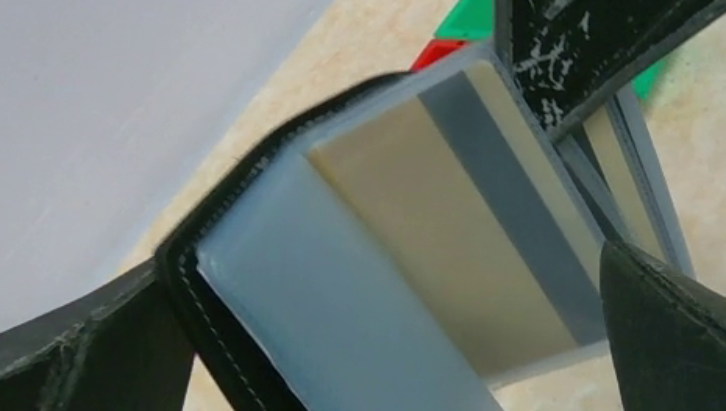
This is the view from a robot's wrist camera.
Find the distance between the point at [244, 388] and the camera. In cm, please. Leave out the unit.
12.9
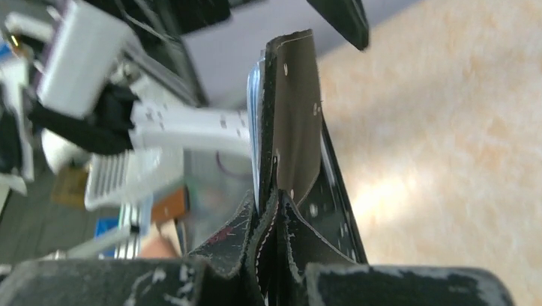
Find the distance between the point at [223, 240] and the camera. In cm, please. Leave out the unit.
8.7
